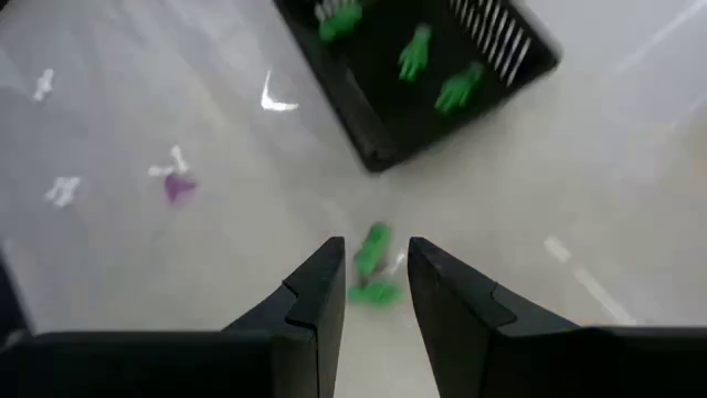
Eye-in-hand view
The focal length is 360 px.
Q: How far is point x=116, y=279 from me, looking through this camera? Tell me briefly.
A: Somewhere near 12.0 inches.
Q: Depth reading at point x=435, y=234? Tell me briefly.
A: Approximately 9.0 inches.
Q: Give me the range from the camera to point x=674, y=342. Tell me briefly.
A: Its depth is about 1.4 inches.
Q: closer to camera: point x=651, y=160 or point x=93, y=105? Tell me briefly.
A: It looks like point x=651, y=160 is nearer.
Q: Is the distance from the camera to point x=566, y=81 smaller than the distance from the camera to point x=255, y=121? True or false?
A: True.
